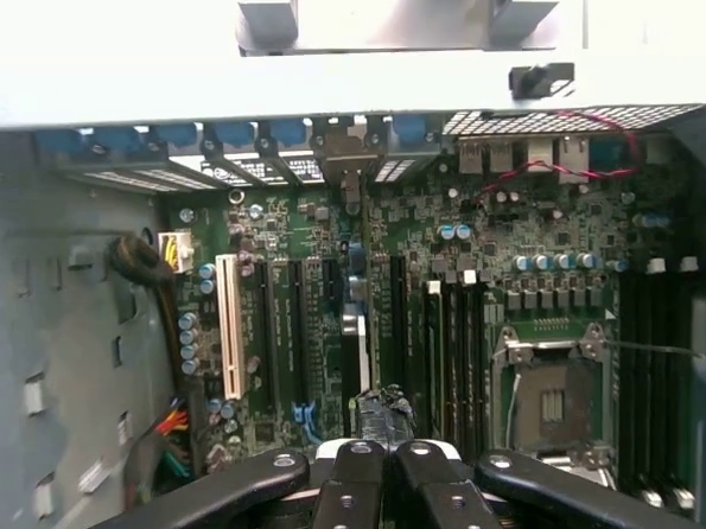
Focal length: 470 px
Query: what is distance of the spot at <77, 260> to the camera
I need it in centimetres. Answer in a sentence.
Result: The camera is separated from the spot at <77, 260> by 19.9cm.
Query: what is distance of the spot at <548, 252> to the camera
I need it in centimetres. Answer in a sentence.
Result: The camera is separated from the spot at <548, 252> by 28.7cm.
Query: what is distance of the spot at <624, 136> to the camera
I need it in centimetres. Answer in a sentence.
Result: The camera is separated from the spot at <624, 136> by 26.1cm.
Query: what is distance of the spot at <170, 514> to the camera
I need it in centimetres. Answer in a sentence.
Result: The camera is separated from the spot at <170, 514> by 8.1cm.
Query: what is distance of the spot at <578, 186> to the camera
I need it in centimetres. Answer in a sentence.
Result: The camera is separated from the spot at <578, 186> by 28.3cm.
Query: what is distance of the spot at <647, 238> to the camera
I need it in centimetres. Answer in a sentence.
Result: The camera is separated from the spot at <647, 238> by 28.7cm.
